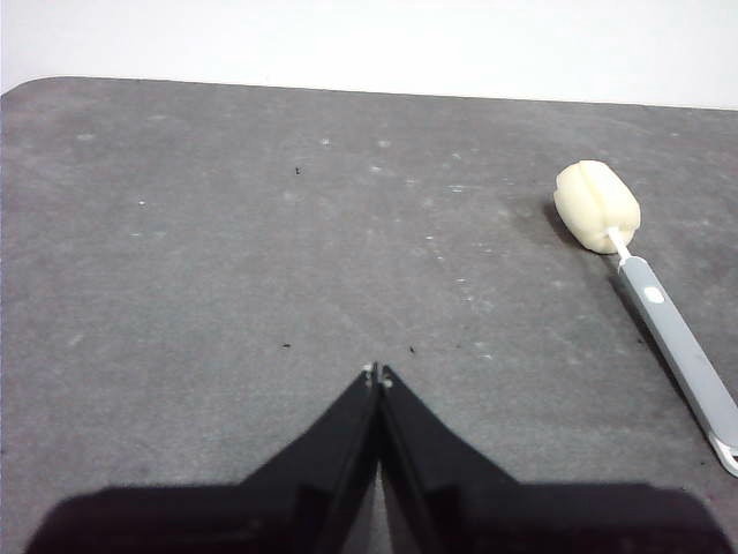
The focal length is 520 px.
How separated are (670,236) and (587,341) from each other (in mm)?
188

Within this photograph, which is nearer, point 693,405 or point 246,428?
point 246,428

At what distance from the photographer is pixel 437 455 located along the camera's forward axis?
0.087m

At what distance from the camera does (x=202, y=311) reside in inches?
12.43

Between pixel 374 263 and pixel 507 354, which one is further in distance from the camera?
pixel 374 263

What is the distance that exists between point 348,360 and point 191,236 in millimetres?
170

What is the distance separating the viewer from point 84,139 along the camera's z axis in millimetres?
509

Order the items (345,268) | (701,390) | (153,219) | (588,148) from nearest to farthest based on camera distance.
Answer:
1. (701,390)
2. (345,268)
3. (153,219)
4. (588,148)

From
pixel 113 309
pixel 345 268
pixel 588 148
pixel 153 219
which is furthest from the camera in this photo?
pixel 588 148

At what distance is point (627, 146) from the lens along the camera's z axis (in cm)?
62.4

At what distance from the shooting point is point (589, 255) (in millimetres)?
410

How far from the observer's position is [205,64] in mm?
677

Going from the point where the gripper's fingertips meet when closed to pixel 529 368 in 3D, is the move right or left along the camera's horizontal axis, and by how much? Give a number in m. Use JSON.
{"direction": "right", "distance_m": 0.087}

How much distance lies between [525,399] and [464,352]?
4.4 cm

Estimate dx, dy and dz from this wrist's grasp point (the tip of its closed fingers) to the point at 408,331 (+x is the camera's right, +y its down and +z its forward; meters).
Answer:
(0.019, 0.006, 0.183)

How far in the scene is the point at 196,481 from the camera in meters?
0.224

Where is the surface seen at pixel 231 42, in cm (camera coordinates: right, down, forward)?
(-18.5, -29.8, 66.6)

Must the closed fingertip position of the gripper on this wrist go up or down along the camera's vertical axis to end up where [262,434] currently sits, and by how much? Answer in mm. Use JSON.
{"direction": "down", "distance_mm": 47}

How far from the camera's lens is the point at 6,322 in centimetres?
29.4

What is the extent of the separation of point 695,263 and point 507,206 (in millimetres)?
154

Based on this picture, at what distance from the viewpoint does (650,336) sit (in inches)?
13.09

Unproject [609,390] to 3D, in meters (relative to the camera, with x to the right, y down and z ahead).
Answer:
(0.127, 0.062, 0.289)

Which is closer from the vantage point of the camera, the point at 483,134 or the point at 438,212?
the point at 438,212

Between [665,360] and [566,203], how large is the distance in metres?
0.150

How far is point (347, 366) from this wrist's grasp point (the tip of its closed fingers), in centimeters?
15.7

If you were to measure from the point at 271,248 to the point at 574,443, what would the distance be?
0.770 feet

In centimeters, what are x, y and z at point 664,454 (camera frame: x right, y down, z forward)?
(14.0, 8.6, 25.6)
